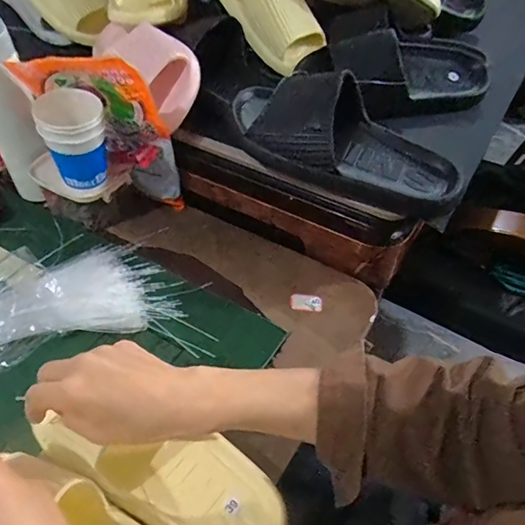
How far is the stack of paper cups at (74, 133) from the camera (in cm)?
51.5
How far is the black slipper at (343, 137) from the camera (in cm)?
47.6
